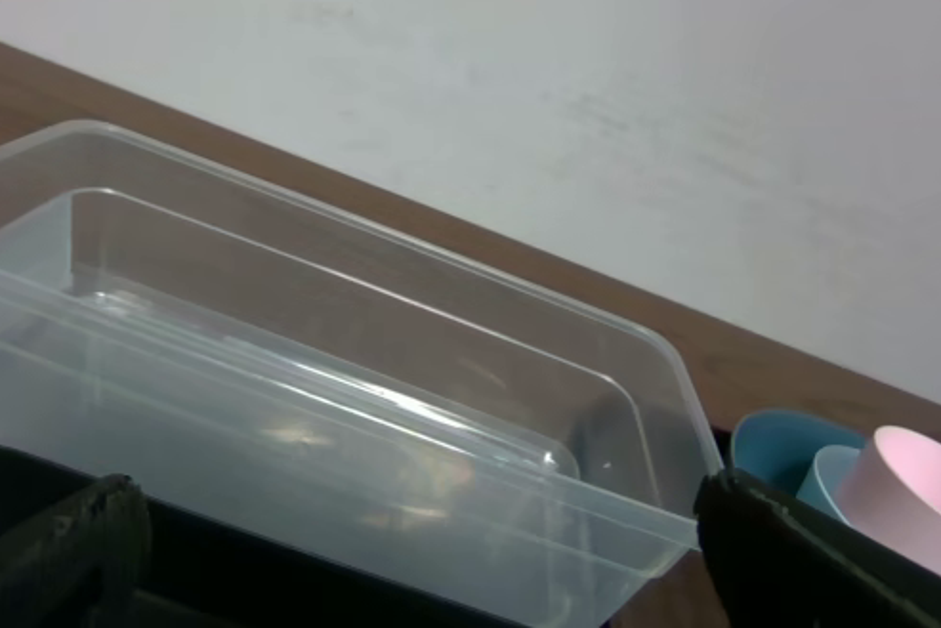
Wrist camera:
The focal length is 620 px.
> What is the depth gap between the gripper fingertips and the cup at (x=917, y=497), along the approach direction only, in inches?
Roughly 6.0 inches ahead of the tips.
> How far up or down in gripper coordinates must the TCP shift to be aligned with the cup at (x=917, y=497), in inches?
Shift 6.0 inches down.
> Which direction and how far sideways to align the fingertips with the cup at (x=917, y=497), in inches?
Best guess: 9.6 inches to the right.
